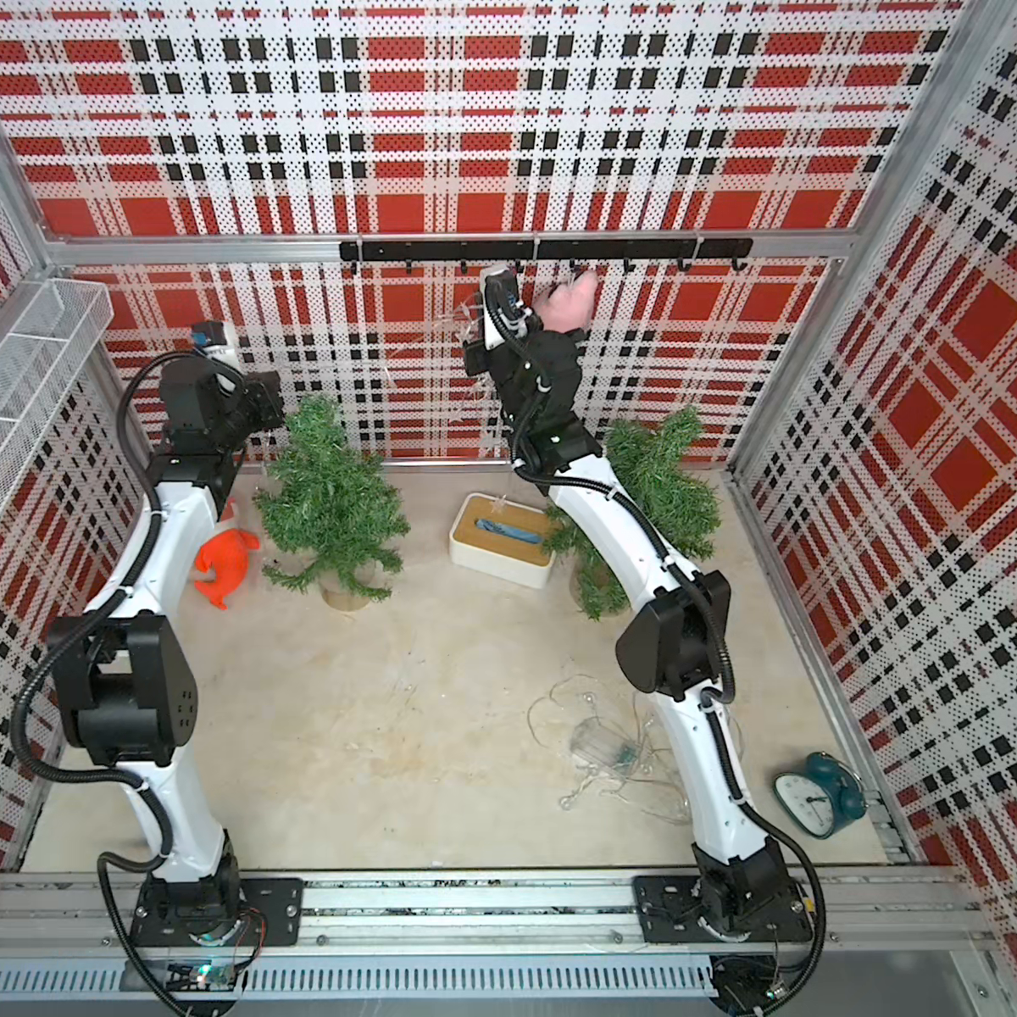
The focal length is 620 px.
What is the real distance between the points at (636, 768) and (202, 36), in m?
1.074
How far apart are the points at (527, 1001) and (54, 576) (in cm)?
86.5
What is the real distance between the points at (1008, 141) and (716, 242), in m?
0.307
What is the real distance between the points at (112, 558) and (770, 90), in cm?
123.3
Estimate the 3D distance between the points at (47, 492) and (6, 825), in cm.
47.0
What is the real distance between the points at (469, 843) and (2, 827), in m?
0.631
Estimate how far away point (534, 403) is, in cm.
68.1
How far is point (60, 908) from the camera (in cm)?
76.8
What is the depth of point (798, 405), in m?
1.091
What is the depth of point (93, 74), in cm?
76.4
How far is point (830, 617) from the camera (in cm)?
101.7
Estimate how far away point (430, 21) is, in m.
0.723
